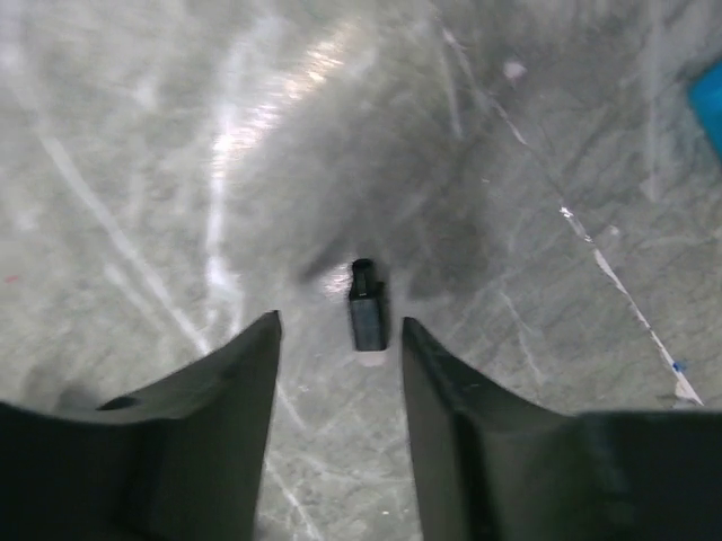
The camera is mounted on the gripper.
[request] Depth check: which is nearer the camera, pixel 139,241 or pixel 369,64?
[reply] Pixel 369,64.
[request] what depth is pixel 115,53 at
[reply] 13.4 centimetres.
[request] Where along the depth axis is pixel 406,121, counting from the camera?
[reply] 13.3 centimetres.
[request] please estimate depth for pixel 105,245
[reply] 16.7 centimetres.
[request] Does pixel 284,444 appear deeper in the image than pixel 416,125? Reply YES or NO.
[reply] YES.
